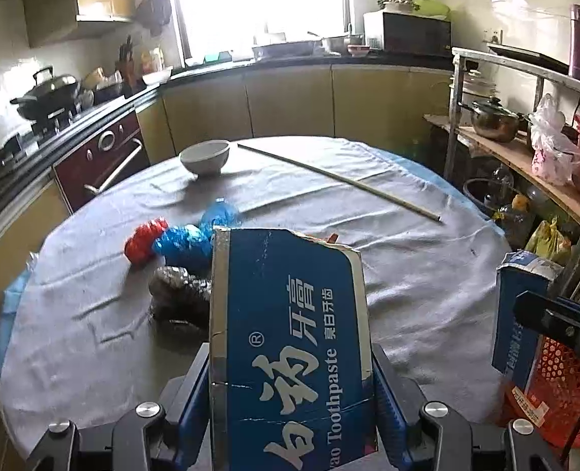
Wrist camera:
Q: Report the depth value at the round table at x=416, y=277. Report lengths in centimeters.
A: 36.1 centimeters from the camera.
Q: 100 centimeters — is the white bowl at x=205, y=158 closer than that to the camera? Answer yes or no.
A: Yes.
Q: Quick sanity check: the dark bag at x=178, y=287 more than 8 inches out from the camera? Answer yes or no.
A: Yes.
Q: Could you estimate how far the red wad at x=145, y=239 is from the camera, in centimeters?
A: The camera is 42.1 centimeters from the red wad at x=145, y=239.
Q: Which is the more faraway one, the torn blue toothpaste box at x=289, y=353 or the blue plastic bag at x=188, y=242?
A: It's the blue plastic bag.
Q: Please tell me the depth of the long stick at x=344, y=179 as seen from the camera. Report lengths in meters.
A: Around 0.579 meters.
